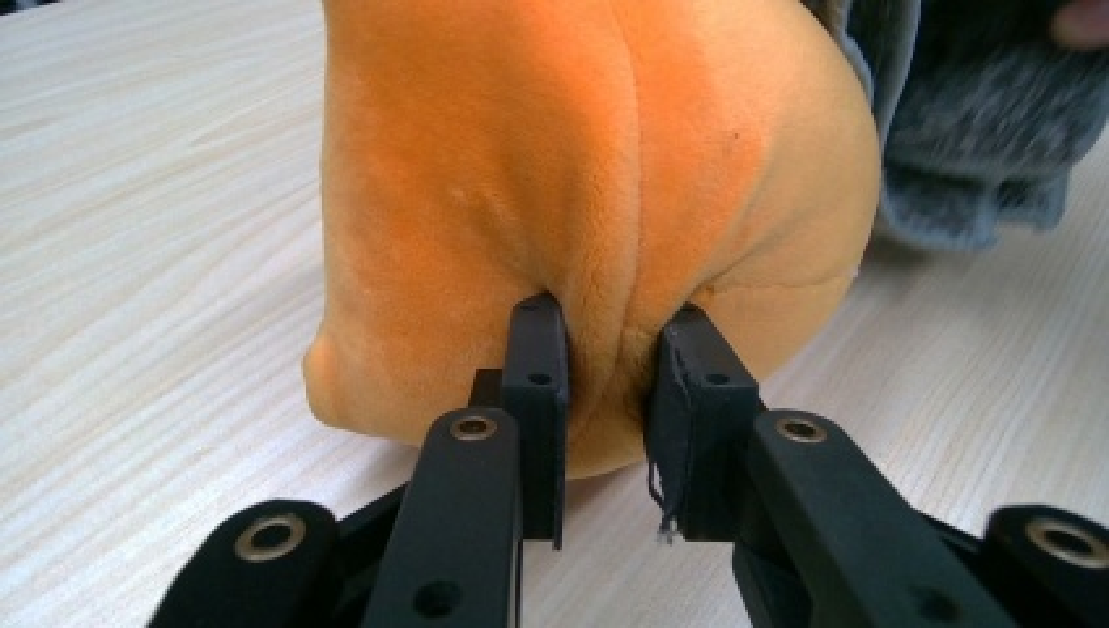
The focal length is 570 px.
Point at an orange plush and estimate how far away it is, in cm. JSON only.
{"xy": [602, 153], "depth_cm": 8.4}
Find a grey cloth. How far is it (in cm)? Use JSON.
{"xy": [987, 98], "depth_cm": 15.0}
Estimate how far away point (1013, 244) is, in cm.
22.1
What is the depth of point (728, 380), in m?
0.077
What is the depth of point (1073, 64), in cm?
14.2
